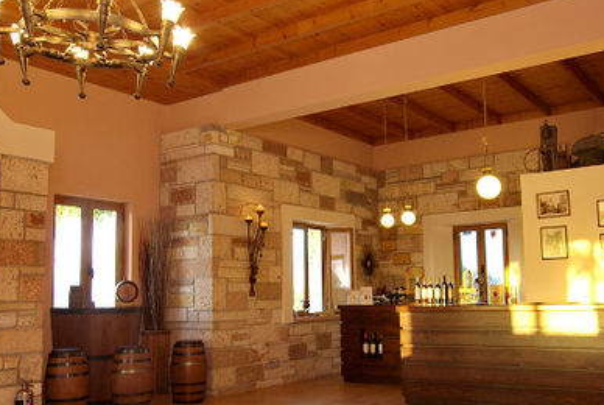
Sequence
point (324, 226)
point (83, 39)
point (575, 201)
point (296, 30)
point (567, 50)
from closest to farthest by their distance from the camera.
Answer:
point (83, 39) → point (567, 50) → point (296, 30) → point (575, 201) → point (324, 226)

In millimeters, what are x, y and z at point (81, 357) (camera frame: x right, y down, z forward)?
(-1964, 1406, 6009)

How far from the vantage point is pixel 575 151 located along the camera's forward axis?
740 cm

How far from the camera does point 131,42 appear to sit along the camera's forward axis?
3.61 m

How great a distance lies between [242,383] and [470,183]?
169 inches

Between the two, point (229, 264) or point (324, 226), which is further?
point (324, 226)

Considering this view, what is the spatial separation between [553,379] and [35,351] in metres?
4.47

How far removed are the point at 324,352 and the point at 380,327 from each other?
1.26 meters

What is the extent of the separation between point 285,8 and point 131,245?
10.6 ft

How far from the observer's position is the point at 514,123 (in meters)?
8.89

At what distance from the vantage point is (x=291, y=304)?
8.15 metres

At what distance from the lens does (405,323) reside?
6.13m

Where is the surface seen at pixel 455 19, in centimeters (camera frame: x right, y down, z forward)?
(136, -160, 570)

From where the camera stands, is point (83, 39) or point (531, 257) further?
point (531, 257)

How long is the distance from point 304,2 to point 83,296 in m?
3.75

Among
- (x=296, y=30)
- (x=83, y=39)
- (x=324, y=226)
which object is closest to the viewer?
(x=83, y=39)

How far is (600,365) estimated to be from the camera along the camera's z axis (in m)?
5.02

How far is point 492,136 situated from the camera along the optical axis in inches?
357

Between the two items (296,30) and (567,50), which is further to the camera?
(296,30)

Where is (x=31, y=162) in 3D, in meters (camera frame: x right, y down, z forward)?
(-2.39, -0.34, 6.07)

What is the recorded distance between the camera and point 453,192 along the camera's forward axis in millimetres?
9300

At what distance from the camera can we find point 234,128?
7526 mm

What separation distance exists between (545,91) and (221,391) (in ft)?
16.8
